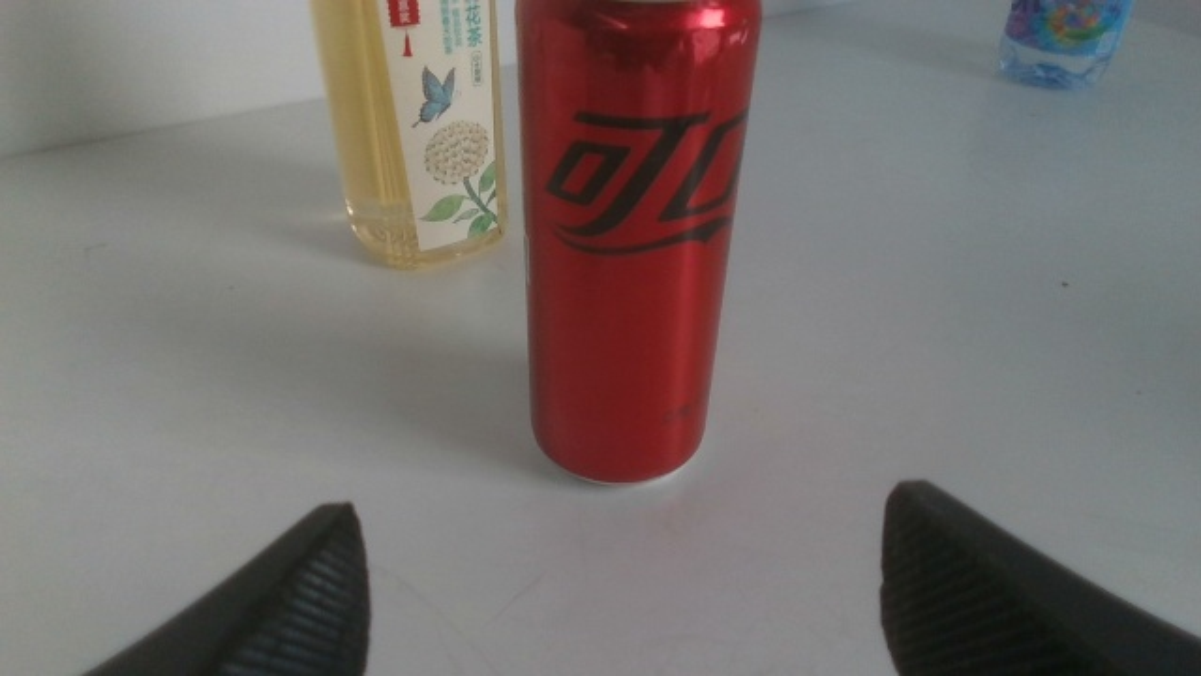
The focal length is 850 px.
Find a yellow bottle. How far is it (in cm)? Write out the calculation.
Location: (415, 130)
Endpoints: (335, 135), (502, 127)
Size in the image = √((502 − 335)² + (135 − 127)²) = 167 px
True size ≈ 6.5 cm
Depth = focal length × true size ÷ size in the image = 850 × 6.5 ÷ 167 = 33.1 cm
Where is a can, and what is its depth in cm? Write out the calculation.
Location: (631, 245)
Endpoints: (528, 241), (727, 241)
Size in the image = 727 − 528 = 199 px
True size ≈ 5.2 cm
Depth = focal length × true size ÷ size in the image = 850 × 5.2 ÷ 199 = 22.2 cm
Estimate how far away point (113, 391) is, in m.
0.29
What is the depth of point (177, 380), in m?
0.30
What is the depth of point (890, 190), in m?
0.43
